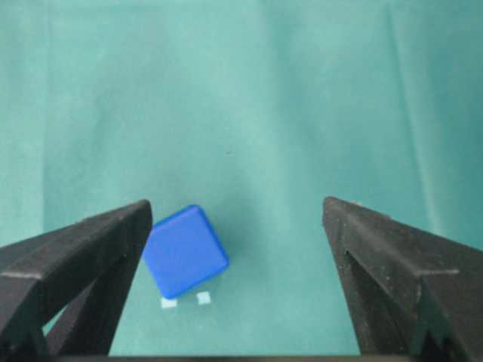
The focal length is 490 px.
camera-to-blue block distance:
263 mm
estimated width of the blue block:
40 mm
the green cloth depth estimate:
305 mm
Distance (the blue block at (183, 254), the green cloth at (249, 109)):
101 mm
